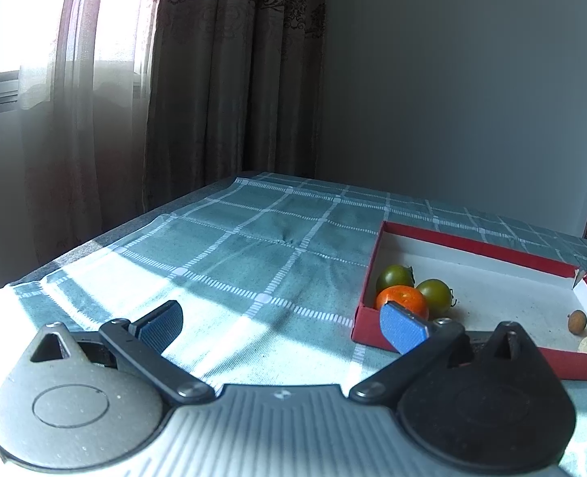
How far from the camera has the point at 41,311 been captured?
0.181 metres

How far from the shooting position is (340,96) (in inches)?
47.54

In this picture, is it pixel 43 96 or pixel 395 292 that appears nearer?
pixel 395 292

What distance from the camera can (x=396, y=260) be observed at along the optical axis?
336 mm

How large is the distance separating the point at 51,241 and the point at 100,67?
43.7cm

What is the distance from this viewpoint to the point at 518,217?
0.969 m

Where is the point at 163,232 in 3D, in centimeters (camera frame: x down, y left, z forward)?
(-0.7, 16.3, 35.5)

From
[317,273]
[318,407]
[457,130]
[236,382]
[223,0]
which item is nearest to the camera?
[318,407]

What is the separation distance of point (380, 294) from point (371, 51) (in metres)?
1.211

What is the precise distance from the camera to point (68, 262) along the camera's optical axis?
0.265 metres

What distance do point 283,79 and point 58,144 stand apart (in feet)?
2.801

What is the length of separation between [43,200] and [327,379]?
704mm

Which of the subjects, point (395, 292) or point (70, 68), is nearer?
point (395, 292)

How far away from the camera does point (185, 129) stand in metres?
0.785

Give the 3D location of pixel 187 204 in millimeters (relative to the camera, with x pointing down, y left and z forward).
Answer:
(-55, 170, 464)

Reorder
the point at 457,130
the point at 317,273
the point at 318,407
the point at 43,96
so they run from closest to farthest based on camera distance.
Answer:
the point at 318,407, the point at 317,273, the point at 43,96, the point at 457,130

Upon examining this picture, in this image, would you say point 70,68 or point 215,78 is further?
point 215,78

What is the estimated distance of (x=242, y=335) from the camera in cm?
21.2

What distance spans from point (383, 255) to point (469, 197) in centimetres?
96.2

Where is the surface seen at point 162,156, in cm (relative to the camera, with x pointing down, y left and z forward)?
(-23.0, 37.2, 77.8)

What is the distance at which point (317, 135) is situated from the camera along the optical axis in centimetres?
130.6

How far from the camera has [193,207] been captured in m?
0.443

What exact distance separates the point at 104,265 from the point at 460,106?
122.7cm
